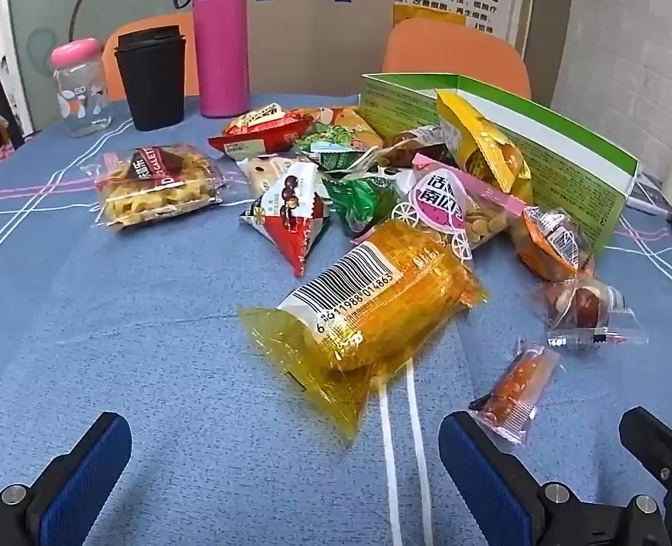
the waffle packet seen at (154, 182) vs the spot at (213, 386) depth delta: 76 mm
the yellow packet seen at (363, 322) range from camera: 141 mm
depth reading for the small orange sachet seen at (516, 385): 143 mm
real distance the desk seen at (103, 365) to the yellow packet seen at (363, 322): 124 mm
the desk seen at (103, 365) or the spot at (361, 230) farther away: The spot at (361, 230)
distance from camera to the spot at (326, 528): 111 mm
